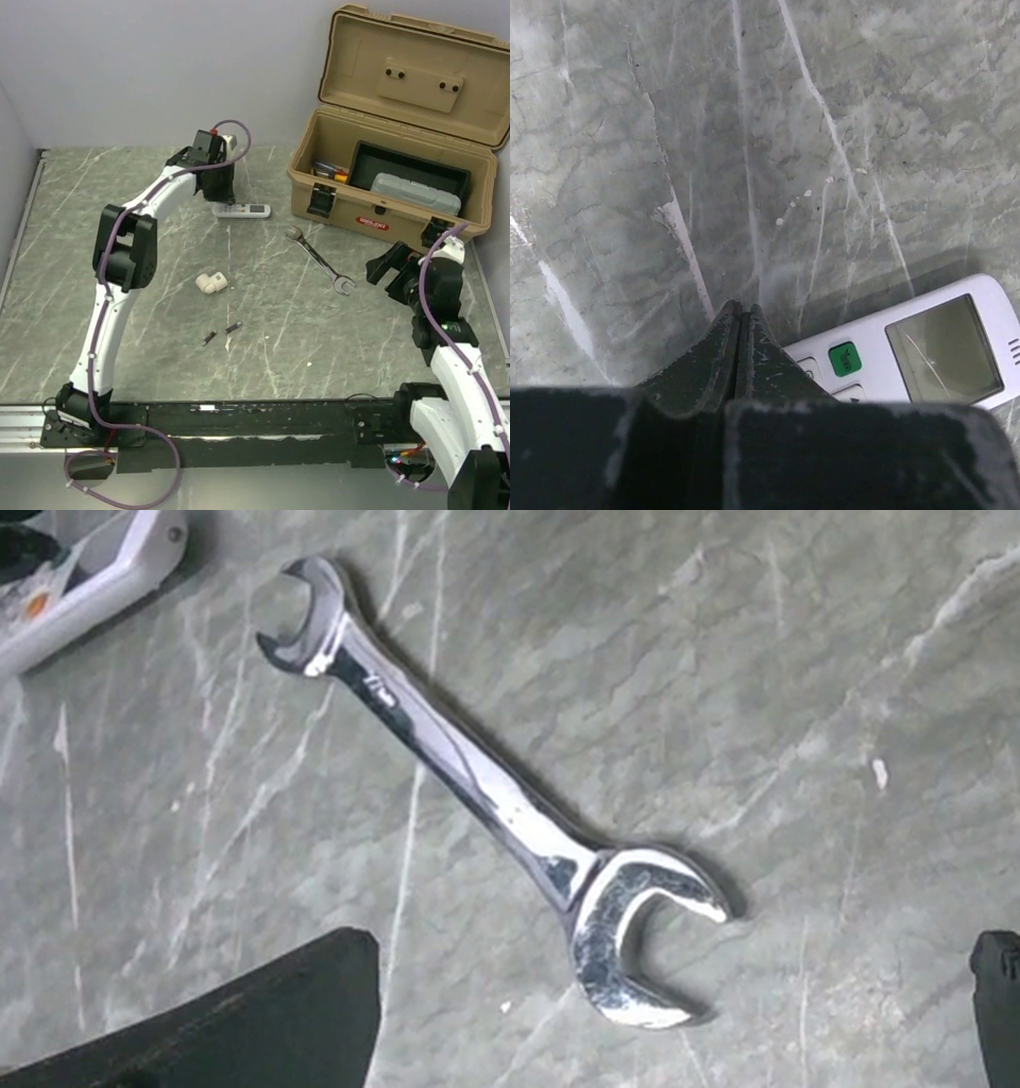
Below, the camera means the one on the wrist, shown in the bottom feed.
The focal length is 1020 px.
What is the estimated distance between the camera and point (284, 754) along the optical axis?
0.382 m

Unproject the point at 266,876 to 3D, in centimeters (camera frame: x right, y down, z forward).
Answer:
(-8.3, 2.7, 37.9)

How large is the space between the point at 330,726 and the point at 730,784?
15.9 cm

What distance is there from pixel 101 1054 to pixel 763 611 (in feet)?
0.681

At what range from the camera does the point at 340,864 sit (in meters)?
0.356

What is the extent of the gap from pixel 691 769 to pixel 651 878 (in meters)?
0.032

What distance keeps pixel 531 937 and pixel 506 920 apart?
0.036 feet

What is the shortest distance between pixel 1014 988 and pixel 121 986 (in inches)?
14.73

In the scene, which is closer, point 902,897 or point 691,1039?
point 902,897

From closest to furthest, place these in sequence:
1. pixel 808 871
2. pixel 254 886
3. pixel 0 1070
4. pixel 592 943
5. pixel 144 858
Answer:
pixel 808 871, pixel 592 943, pixel 254 886, pixel 144 858, pixel 0 1070

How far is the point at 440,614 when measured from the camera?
1.125 feet

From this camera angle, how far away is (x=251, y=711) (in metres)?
0.397

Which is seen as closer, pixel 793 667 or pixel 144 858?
pixel 793 667

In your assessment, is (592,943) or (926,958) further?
(592,943)

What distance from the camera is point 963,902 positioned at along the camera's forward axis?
0.221m

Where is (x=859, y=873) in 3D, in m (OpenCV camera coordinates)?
(0.085, 0.018, 0.238)

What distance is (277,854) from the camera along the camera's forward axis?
0.376 metres

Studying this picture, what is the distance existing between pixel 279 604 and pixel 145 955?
142mm

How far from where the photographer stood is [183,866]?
16.09 inches

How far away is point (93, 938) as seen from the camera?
440 mm

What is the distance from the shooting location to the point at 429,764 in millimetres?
329

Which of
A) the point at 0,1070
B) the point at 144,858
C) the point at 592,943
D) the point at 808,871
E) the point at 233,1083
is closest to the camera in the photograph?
the point at 233,1083

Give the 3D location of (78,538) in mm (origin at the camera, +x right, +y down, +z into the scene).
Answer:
(-186, -114, 493)
